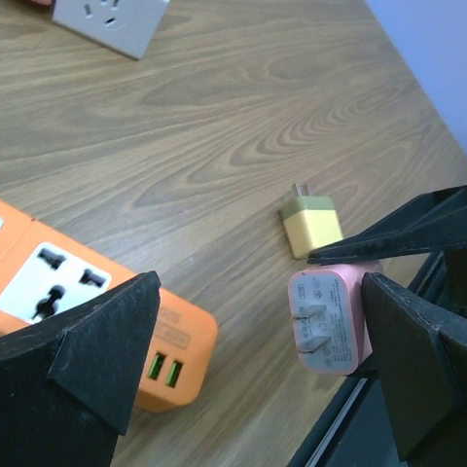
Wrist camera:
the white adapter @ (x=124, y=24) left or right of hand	left
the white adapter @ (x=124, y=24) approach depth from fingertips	18.8 cm
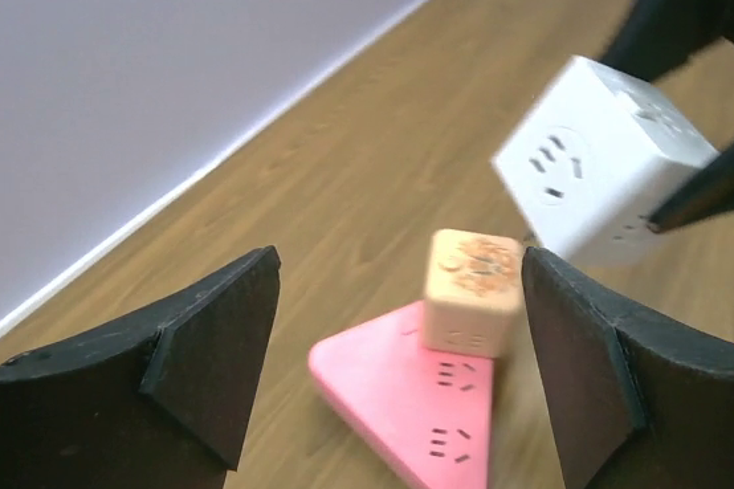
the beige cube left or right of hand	right
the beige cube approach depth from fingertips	6.2 cm
